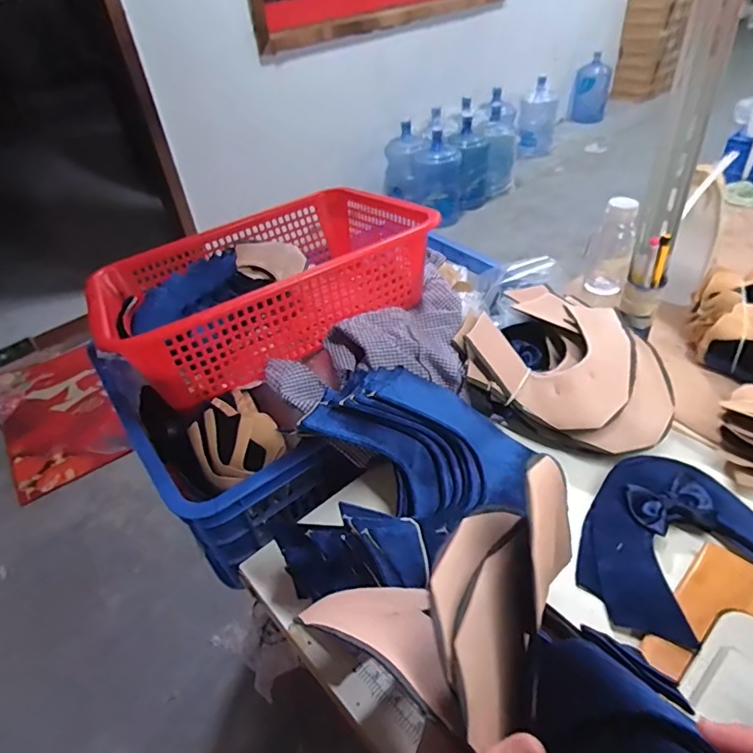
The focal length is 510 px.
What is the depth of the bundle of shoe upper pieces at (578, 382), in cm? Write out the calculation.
Endpoints: (458, 336), (675, 410)
Actual size ≈ 29.4 cm
Size in the image = sqrt((675 - 458)^2 + (410 - 336)^2) = 229 px
Distance = focal length * actual size / size in the image = 510 * 29.4 / 229 = 65.5 cm
